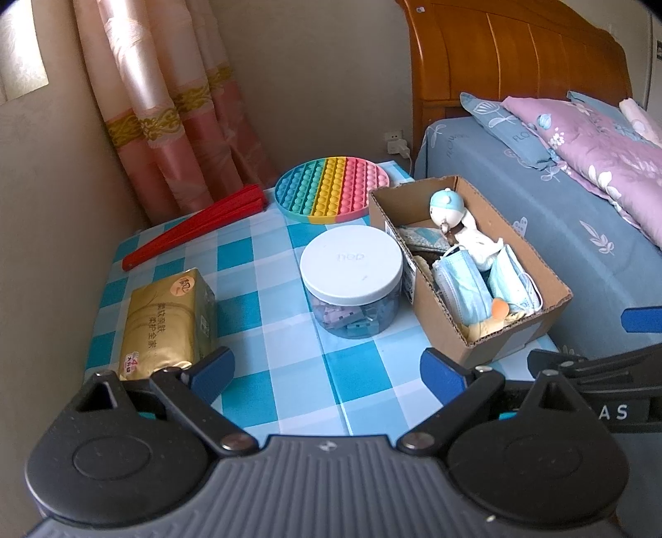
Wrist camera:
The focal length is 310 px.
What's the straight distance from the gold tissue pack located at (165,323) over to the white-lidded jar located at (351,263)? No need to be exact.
About 19 centimeters apart.
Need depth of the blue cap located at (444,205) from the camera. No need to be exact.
The blue cap located at (444,205) sits about 35 centimeters away.
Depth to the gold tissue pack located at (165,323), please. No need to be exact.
It's 28 centimeters away.
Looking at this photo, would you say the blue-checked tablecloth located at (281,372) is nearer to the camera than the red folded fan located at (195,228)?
Yes
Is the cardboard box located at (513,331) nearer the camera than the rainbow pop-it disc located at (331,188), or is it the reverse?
Going with the cardboard box.
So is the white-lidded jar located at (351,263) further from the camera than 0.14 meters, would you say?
Yes
